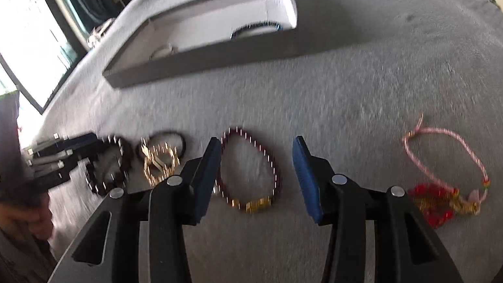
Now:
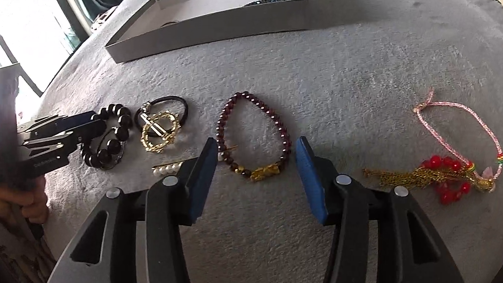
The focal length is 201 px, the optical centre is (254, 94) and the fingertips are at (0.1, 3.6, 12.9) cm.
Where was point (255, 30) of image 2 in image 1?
[247, 58]
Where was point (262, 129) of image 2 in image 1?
[255, 164]
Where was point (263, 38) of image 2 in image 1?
[256, 67]
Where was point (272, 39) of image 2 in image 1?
[264, 68]
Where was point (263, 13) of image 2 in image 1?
[255, 43]
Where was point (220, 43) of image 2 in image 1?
[214, 72]
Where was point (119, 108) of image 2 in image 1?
[119, 139]
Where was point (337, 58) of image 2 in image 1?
[327, 88]
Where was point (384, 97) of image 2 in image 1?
[373, 127]
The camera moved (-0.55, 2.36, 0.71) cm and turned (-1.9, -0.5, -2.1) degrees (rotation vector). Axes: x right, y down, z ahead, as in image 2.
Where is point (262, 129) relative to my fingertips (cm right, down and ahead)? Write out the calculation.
Match in image 1: (255, 164)
Lens distortion: too large to triangulate
Depth by eye ≈ 14.0 cm
Right of the camera = (x - centre x) * depth / focal length = (262 - 254) * 14.0 / 201 = 0.6 cm
Down from the camera = (y - centre y) * depth / focal length = (129 - 94) * 14.0 / 201 = 2.4 cm
From the fingertips = (right, down, depth) - fingertips = (0.6, 2.4, 14.0) - (0.1, 3.6, 12.9) = (0.5, -1.2, 1.1) cm
Between the fingers? maybe
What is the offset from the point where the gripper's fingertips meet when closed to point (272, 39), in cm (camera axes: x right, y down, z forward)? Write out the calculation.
Match in image 1: (264, 68)
Lens distortion: small
Corrected for the turn = (264, 68) rotated by (1.9, 0.5, 2.1) degrees = (267, 62)
Disparity in y = 62 - 39 = 23 px
Pixels from centre = 62 - 94 = -32 px
Depth = (focal length * move down - pixels from centre * move ahead) / disparity = (201 * 2.36 - (-32) * 0.71) / 23 = (474.36 - (-22.72)) / 23 = 497.08 / 23 = 21.6 cm
Right of the camera = (x - centre x) * depth / focal length = (272 - 254) * 21.6 / 201 = 1.9 cm
Down from the camera = (y - centre y) * depth / focal length = (39 - 94) * 21.6 / 201 = -5.9 cm
From the fingertips = (right, down, depth) - fingertips = (1.9, -5.9, 21.6) - (0.1, 3.6, 12.9) = (1.8, -9.5, 8.7) cm
Between the fingers? no
